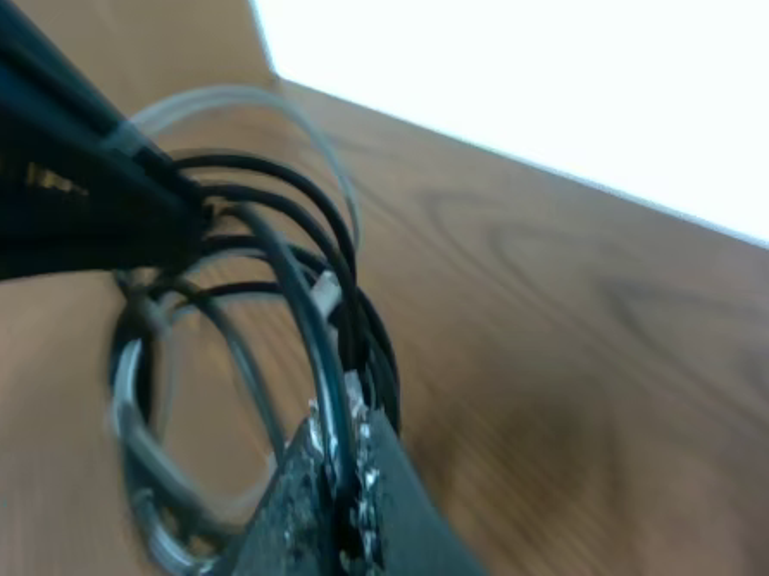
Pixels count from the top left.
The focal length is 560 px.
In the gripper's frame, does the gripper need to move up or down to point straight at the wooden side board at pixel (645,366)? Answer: Down
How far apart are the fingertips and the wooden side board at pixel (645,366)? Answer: Roughly 31.1 cm
